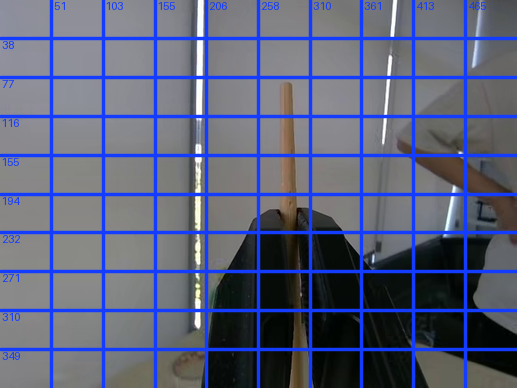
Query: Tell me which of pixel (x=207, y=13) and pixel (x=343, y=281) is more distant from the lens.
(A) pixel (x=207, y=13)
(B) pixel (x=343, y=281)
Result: (A) pixel (x=207, y=13)
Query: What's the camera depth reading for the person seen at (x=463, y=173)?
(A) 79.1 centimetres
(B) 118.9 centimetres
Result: (A) 79.1 centimetres
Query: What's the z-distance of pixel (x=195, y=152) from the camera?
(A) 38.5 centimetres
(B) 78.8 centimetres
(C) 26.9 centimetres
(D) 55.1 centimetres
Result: (B) 78.8 centimetres
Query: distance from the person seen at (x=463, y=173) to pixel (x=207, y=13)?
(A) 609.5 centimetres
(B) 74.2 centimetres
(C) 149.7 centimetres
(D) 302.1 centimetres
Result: (B) 74.2 centimetres
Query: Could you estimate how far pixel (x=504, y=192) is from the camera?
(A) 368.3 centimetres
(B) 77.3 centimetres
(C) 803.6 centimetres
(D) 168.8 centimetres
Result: (B) 77.3 centimetres
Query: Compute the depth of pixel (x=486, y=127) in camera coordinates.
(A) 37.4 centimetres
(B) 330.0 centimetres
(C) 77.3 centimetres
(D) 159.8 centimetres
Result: (C) 77.3 centimetres
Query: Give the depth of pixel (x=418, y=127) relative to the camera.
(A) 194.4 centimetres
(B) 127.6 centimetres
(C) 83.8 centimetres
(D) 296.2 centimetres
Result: (C) 83.8 centimetres
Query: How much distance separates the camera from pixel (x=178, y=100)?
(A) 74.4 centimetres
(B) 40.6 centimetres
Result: (A) 74.4 centimetres
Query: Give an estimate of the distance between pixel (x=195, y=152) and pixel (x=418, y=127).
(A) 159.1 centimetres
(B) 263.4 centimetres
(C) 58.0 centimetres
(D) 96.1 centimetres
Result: (C) 58.0 centimetres
